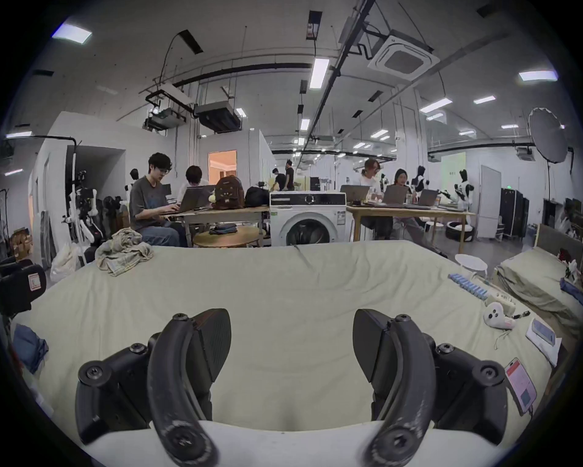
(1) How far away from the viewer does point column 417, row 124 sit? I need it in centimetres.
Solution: 448.8 centimetres
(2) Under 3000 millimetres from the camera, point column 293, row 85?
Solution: no
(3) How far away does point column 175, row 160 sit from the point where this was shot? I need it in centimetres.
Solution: 474.5 centimetres
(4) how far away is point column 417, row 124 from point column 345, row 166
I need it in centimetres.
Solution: 374.3 centimetres
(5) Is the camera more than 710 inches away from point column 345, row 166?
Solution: no
